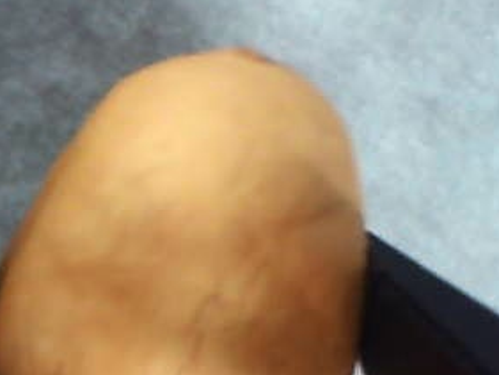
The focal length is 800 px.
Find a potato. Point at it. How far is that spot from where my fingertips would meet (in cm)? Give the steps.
Where the fingertips would meet: pixel (166, 260), depth ~ 13.3 cm
Potato: pixel (166, 367), depth ~ 9.3 cm
Ahead = object depth - fingertip depth = 9.3 - 13.3 = -4.0 cm
Right of the fingertips ~ 0.0 cm
Down from the fingertips ~ 0.4 cm
Distance = sqrt(ahead**2 + right**2 + down**2) = sqrt((-4.0)**2 + 0.0**2 + 0.4**2) = 4.0 cm
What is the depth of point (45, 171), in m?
0.155
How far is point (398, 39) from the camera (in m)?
0.164
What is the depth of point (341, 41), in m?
0.162
